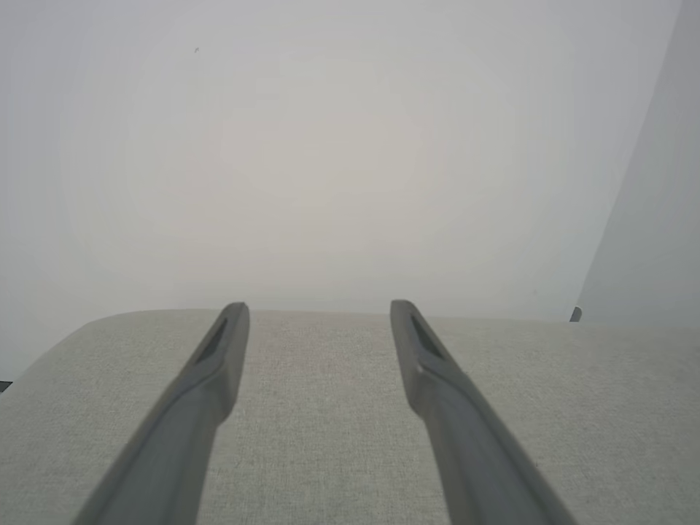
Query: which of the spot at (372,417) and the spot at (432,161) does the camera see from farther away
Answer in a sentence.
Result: The farther one is the spot at (432,161).
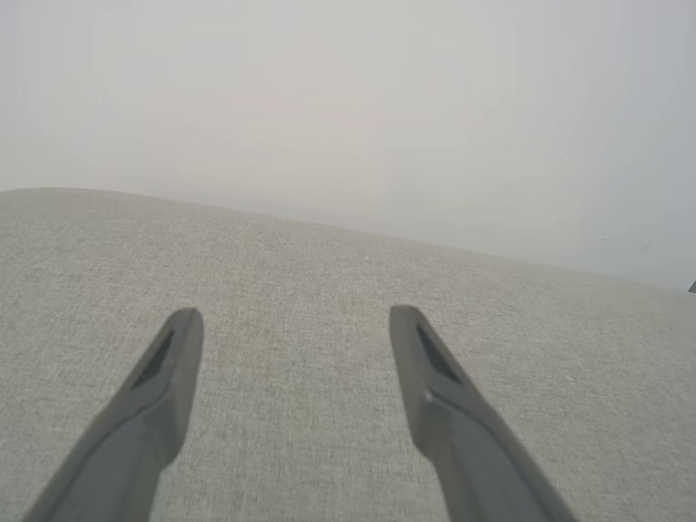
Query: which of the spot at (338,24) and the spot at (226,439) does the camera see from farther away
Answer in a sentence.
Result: The farther one is the spot at (338,24).
